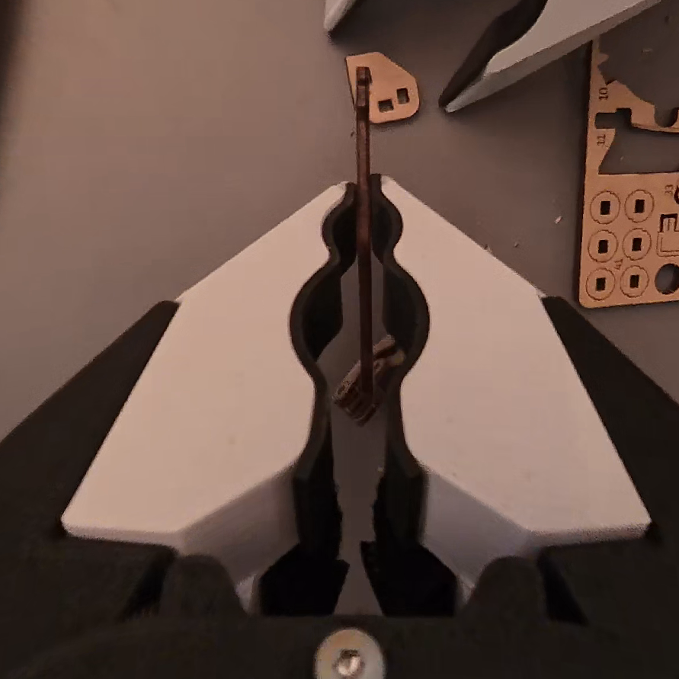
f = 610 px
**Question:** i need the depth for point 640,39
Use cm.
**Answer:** Close to 16.9 centimeters.

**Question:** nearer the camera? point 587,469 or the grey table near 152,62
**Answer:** The nearer one is point 587,469.

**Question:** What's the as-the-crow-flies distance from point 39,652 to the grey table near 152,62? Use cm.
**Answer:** It comes to 13.7 centimeters.

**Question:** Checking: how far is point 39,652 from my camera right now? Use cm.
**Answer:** Point 39,652 sits about 6.2 centimeters away.

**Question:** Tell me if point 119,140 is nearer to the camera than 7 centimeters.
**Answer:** No.

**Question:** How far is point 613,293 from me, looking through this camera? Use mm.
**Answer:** Depth: 190 millimeters.

